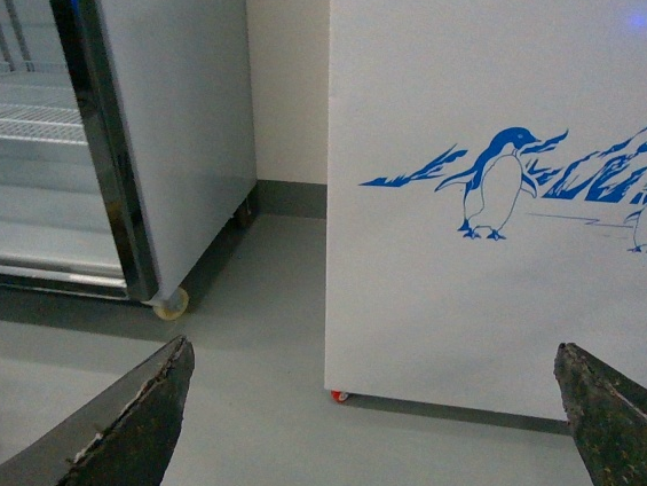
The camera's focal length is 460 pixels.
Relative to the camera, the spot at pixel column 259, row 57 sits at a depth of 113.6 centimetres.
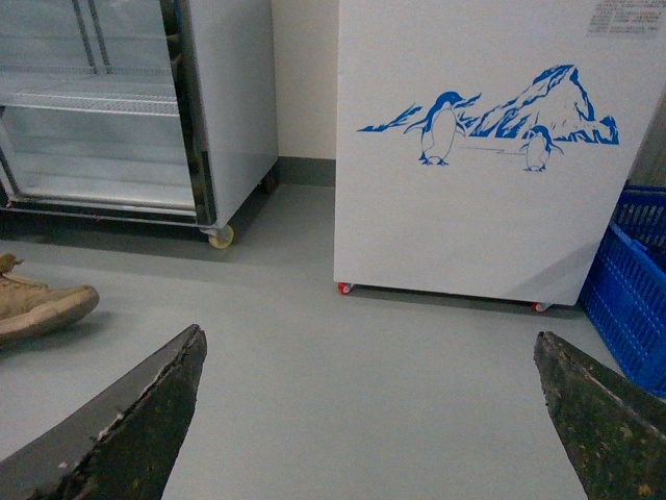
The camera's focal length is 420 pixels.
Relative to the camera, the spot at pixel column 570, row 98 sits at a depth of 64.1 centimetres.
